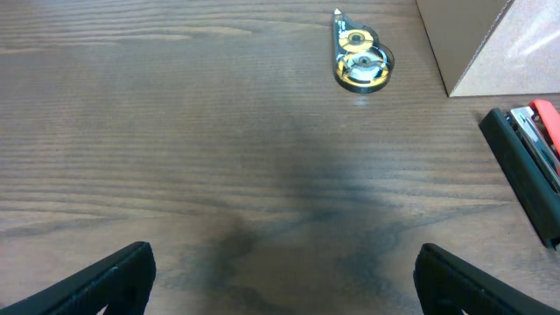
I need to move sideways to line up with the box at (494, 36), and the move is 0.126 m to the right.
Along the tool axis, the box sits beyond the tool tip by 0.111 m.
To line the gripper up with the box in its own frame, it must move 0.064 m up.
